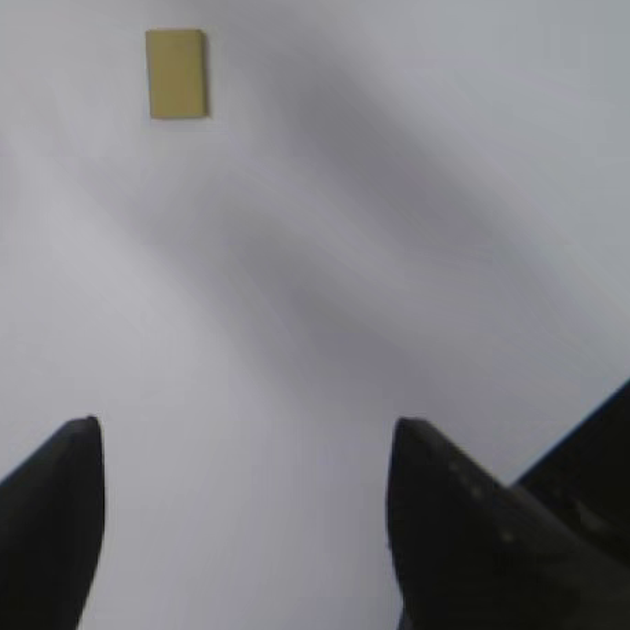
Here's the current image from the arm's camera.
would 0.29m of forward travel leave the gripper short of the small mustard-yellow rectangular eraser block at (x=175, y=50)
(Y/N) N.
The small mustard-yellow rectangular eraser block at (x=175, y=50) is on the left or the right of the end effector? left
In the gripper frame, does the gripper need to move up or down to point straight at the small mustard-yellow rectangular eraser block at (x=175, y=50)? Up.
